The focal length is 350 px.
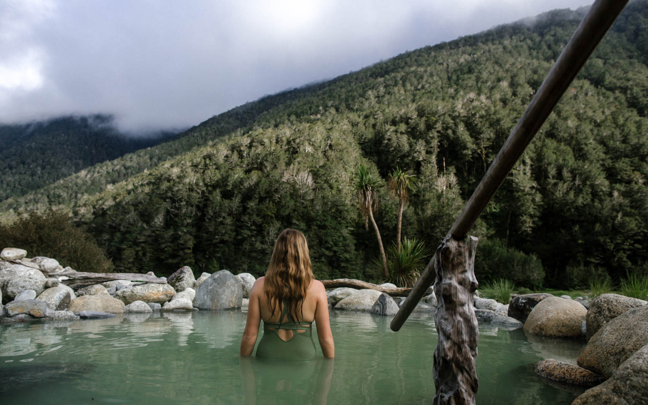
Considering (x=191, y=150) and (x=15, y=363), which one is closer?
(x=15, y=363)

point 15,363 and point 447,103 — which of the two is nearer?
point 15,363

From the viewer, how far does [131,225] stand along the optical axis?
27672 mm

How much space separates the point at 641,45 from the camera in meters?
54.0

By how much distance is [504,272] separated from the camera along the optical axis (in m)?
19.2

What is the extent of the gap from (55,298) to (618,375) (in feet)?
35.4

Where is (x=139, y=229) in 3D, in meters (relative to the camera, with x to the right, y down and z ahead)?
(-14.08, 2.05, 26.53)

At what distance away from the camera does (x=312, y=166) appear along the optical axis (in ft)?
94.5

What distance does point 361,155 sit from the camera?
36.8m

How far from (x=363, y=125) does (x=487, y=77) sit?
24854 millimetres

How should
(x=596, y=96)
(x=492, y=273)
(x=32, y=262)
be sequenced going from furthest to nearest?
(x=596, y=96) → (x=492, y=273) → (x=32, y=262)

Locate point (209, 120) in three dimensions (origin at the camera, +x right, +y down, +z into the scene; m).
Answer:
(-25.65, -18.29, 77.75)

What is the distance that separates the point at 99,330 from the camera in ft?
20.1

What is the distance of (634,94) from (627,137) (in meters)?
17.3

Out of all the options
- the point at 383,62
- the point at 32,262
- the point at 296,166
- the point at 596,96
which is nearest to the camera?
the point at 32,262

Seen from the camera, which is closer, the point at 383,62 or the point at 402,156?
the point at 402,156

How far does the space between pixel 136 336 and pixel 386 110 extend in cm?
4189

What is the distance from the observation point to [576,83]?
46.4m

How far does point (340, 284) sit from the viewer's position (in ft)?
45.6

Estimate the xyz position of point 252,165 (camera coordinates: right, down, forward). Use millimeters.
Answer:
(-6496, -3319, 31422)

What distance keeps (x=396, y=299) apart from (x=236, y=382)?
34.1ft

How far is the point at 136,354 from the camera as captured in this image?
4.32 meters

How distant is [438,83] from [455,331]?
193ft
